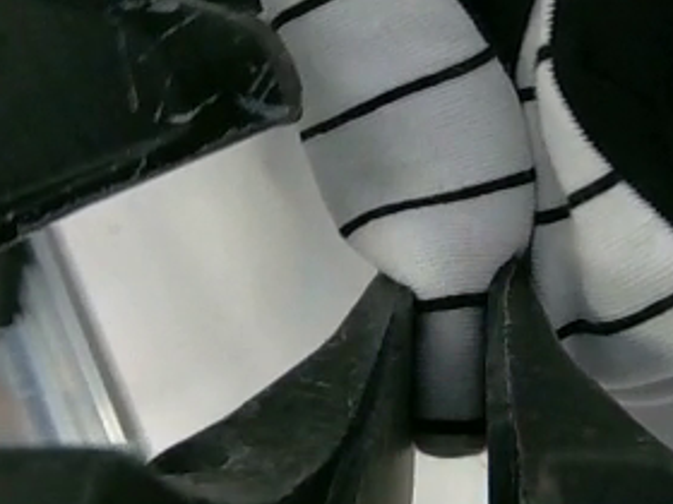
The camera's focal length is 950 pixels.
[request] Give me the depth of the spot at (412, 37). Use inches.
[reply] Roughly 5.1 in from the viewpoint.
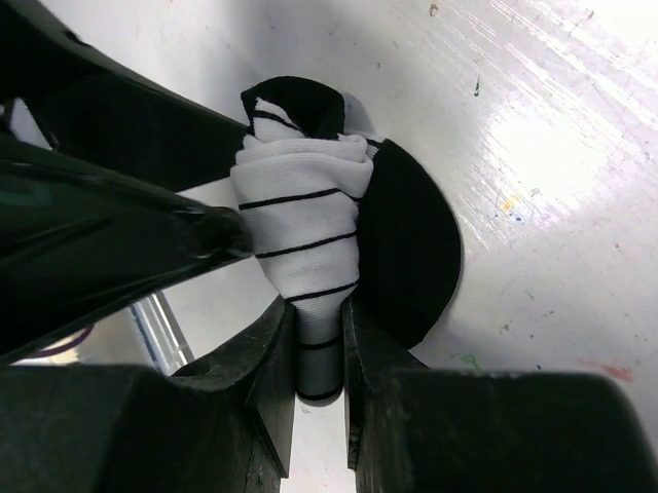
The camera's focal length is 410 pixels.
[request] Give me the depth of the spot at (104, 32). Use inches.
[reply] Roughly 11.9 in from the viewpoint.
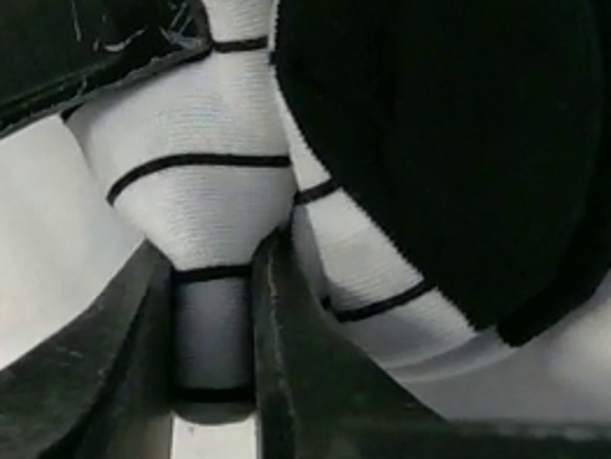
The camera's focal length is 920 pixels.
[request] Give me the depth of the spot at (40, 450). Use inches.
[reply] Roughly 2.5 in from the viewpoint.
